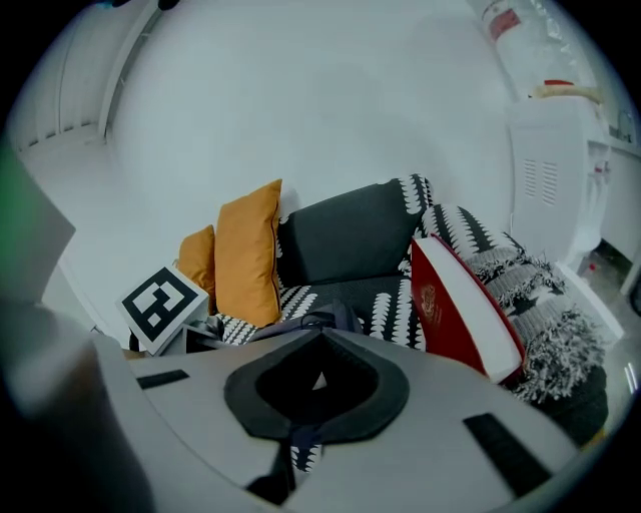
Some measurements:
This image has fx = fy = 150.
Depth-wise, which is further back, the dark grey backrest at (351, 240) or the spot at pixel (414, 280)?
dark grey backrest at (351, 240)
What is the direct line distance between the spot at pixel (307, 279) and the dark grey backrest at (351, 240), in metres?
0.245
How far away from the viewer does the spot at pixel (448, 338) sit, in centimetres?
14.8
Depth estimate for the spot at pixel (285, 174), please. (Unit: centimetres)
55.1
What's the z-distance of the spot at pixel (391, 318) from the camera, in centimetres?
34.3
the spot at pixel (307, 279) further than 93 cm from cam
No
